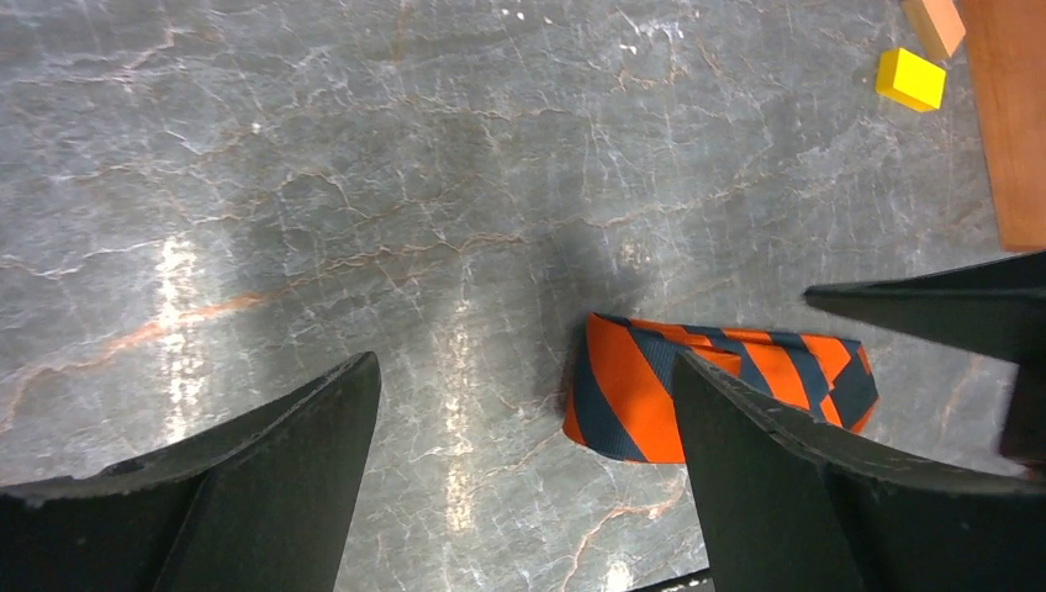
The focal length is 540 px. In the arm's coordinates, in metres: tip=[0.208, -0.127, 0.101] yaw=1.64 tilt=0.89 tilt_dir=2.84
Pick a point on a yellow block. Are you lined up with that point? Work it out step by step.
Yellow block: pixel (909, 80)
Going straight down, the gripper lands at: (439, 327)
Offset right in the image ≈ 0.299 m
Offset up in the image ≈ 0.142 m
Image right, in the arm's axes = (cos(yaw), sin(yaw)) = (cos(1.64), sin(1.64)) = (-0.069, 0.998)
Image up, in the arm's axes = (-sin(yaw), cos(yaw)) = (-0.998, -0.069)
Move = offset right * image right + offset up * image up = 0.299 * (-0.069, 0.998) + 0.142 * (-0.998, -0.069) = (-0.162, 0.289) m
New position = tip + move = (0.208, -0.127) + (-0.162, 0.289) = (0.046, 0.162) m
Distance to move = sqrt((-0.162)^2 + 0.289^2) = 0.331 m
Lined up (within 0.02 m)? 0.331 >= 0.02, so no
